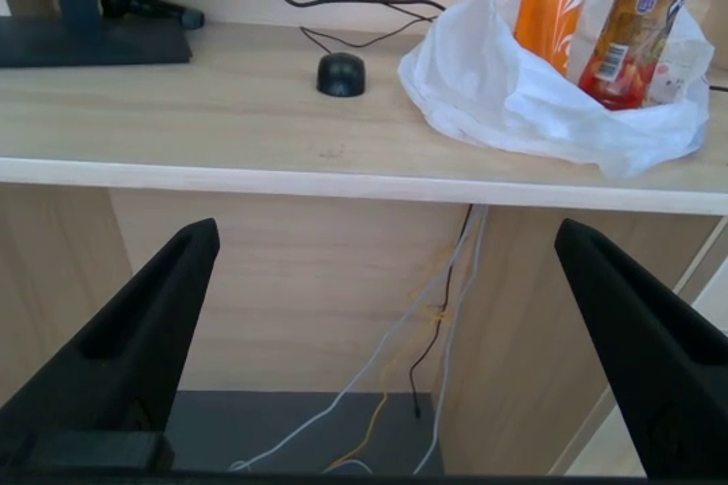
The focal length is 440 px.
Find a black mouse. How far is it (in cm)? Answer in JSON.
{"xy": [339, 73], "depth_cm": 44.4}
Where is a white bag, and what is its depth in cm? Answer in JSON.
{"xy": [552, 123], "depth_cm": 30.0}
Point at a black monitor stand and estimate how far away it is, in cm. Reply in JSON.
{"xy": [78, 39], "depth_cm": 50.0}
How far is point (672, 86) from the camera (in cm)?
44.3
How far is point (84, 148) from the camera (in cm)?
31.7
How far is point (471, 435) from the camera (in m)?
0.937
